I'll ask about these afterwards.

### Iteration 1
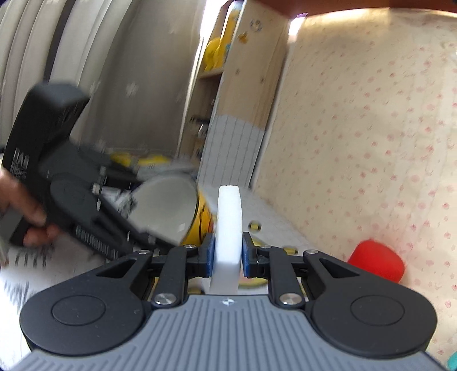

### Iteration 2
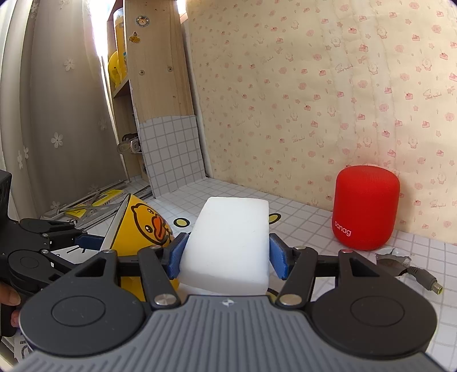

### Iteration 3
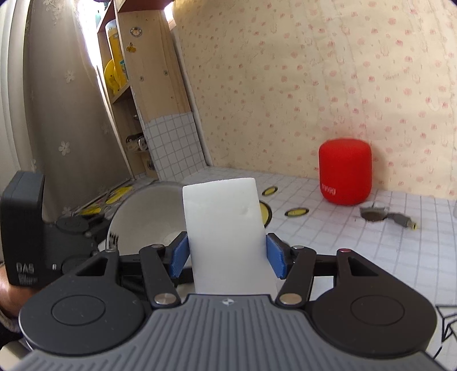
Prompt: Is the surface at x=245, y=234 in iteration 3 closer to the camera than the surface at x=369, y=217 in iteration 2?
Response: yep

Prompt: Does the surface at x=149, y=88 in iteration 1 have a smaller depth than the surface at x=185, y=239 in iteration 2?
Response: nope

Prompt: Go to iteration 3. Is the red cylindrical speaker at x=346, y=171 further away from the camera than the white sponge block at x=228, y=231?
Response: yep

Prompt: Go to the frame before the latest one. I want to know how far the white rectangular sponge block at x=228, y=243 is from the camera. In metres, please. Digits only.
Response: 0.124

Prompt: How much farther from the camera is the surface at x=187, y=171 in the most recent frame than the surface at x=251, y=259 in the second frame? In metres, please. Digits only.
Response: 0.400

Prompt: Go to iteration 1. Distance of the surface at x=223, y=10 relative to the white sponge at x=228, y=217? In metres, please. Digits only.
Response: 0.650

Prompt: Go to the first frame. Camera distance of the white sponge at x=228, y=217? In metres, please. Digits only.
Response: 0.131

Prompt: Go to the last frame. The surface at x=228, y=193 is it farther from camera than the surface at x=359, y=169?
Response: nope

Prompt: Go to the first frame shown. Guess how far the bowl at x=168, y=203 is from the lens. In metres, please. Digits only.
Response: 0.205

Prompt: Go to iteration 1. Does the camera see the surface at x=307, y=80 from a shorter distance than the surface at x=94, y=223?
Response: nope

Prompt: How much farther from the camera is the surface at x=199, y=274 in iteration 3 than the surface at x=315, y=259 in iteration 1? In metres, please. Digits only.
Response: 0.035

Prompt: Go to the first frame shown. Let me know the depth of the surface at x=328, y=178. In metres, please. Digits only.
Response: 0.327

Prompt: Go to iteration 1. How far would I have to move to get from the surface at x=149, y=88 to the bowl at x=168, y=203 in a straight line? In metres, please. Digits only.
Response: 0.439

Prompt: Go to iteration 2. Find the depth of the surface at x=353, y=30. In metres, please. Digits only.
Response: 0.160

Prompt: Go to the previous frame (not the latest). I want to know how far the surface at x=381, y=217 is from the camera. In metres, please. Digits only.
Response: 0.173

